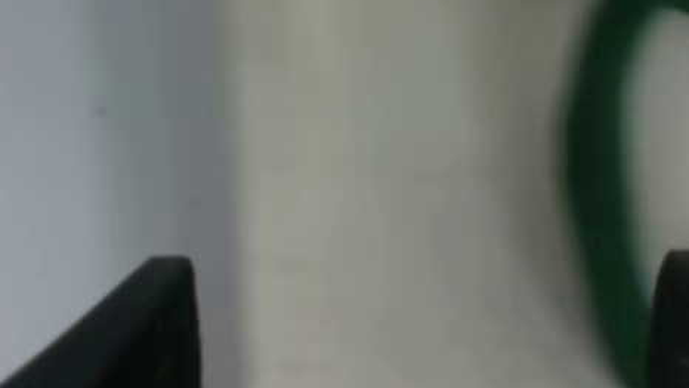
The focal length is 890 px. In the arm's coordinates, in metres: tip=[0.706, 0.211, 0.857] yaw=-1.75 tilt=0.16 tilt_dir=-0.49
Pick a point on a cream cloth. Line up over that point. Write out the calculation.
Cream cloth: at (405, 184)
Going straight down, the gripper lands at: (387, 102)
Error right in the image ≈ 0.005 m
Error up in the image ≈ -0.022 m
Image right, in the arm's axes = (cos(yaw), sin(yaw)) = (cos(-1.75), sin(-1.75)) = (-0.178, -0.984)
Image up, in the arm's axes = (-sin(yaw), cos(yaw)) = (0.984, -0.178)
Move = error right × image right + error up × image up = 0.005 × (-0.178, -0.984) + (-0.022) × (0.984, -0.178) = (-0.023, -0.001) m
Target = tip + move = (0.706, 0.211) + (-0.023, -0.001) = (0.683, 0.210) m
Distance to move = √((-0.023)² + (-0.001)²) = 0.023 m
Lined up before the move (within 0.02 m)? 0.023 ≥ 0.02, so no
